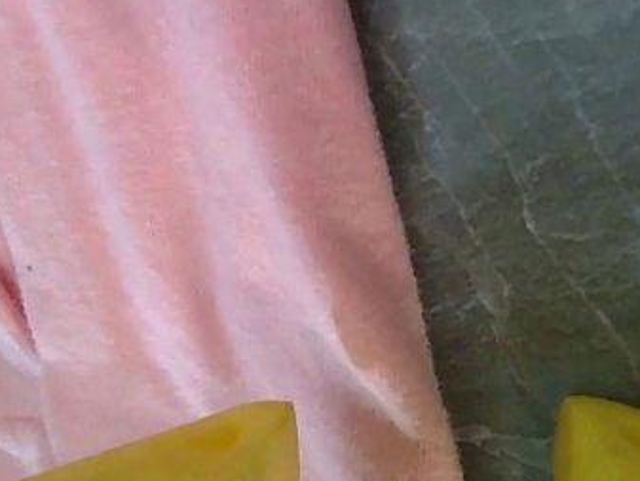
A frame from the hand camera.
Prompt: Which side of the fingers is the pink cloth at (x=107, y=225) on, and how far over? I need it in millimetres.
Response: 50 mm left.

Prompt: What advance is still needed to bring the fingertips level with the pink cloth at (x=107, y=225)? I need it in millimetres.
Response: 31 mm.

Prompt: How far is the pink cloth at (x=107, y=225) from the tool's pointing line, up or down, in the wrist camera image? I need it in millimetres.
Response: 12 mm up.

